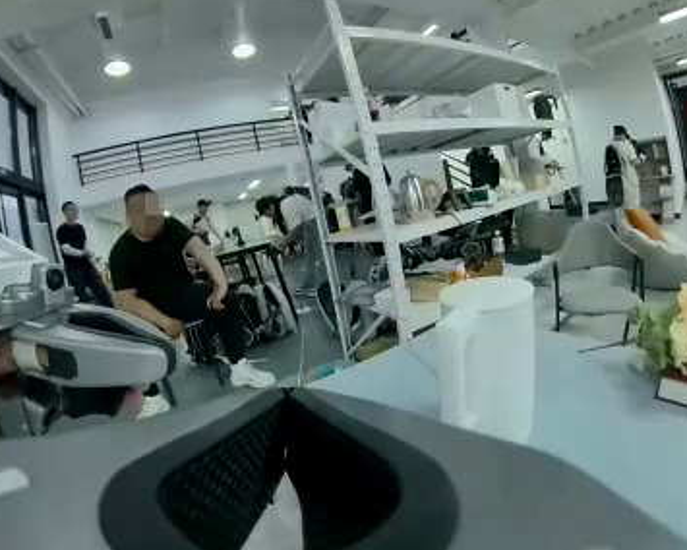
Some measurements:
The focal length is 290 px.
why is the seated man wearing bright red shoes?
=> they're white, not red
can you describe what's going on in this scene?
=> it's a busy indoor space with high ceilings, a railed upper level and several people around. a man in black sits on the left, and a tall open shelf full of odds and ends stands in the middle. up front there's a white pitcher on a pale blue table, with part of the gripper along the bottom.
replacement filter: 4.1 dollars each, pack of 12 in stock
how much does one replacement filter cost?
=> one replacement filter costs 4.1 dollars.
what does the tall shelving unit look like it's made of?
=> it looks like it's made of white-painted metal.
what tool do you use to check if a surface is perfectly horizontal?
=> a spirit level
Is it the point at (186, 372) or the kettle at (486, 351) that's closer to the camera?
=> The kettle at (486, 351) is closest.
